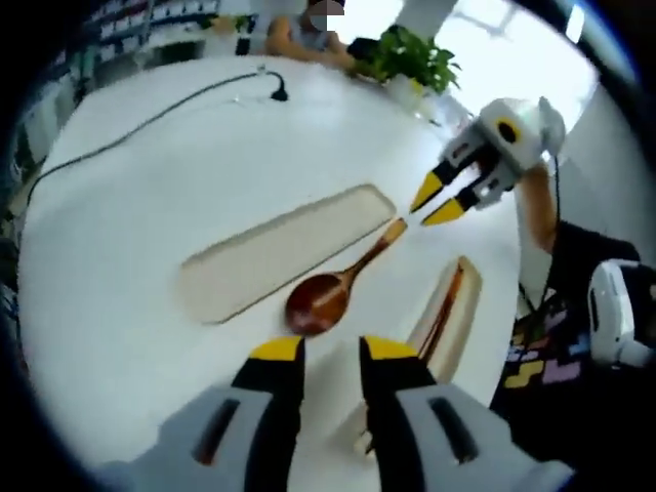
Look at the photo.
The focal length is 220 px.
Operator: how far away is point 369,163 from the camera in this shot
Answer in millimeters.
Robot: 312
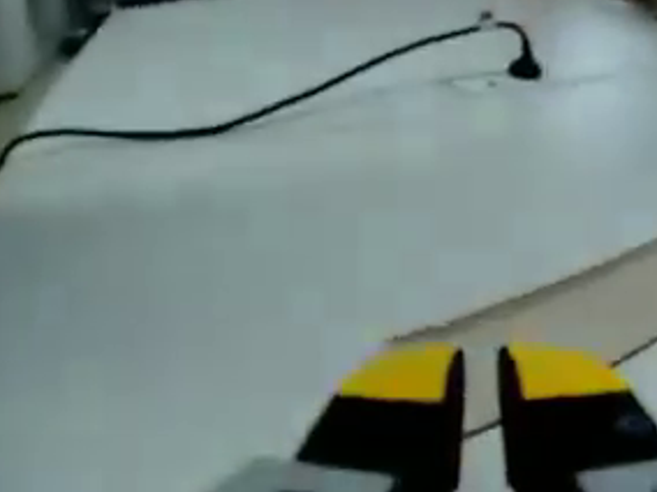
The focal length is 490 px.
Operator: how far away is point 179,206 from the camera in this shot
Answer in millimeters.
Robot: 316
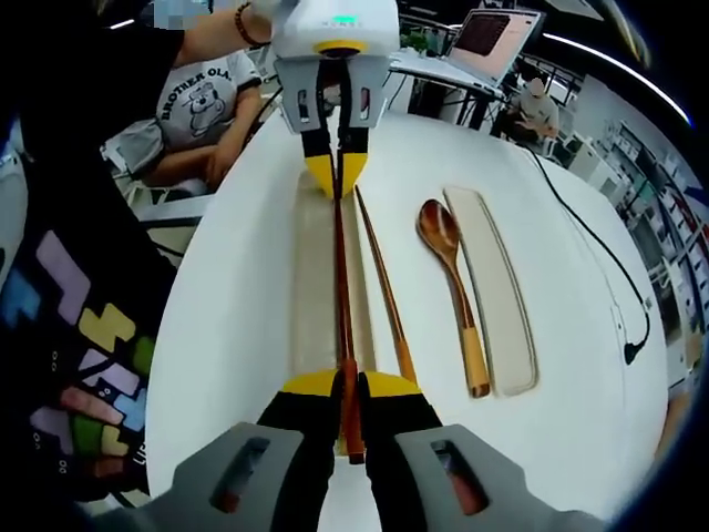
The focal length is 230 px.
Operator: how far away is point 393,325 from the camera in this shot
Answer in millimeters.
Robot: 164
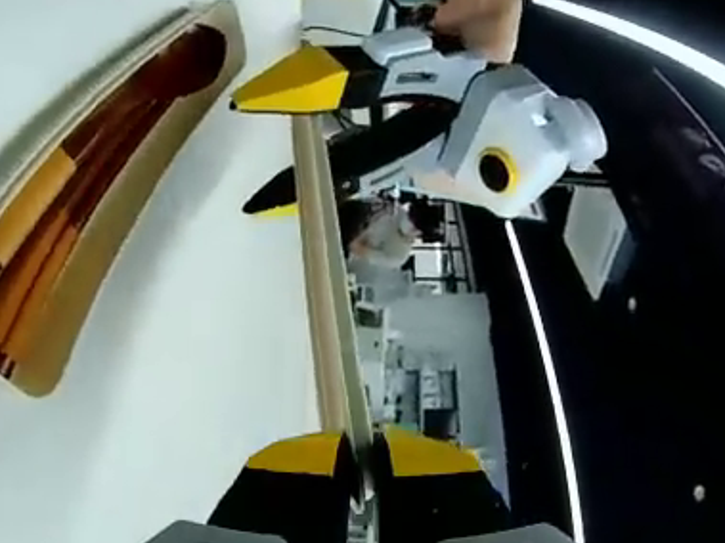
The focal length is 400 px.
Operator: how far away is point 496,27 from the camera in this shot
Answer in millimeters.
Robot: 222
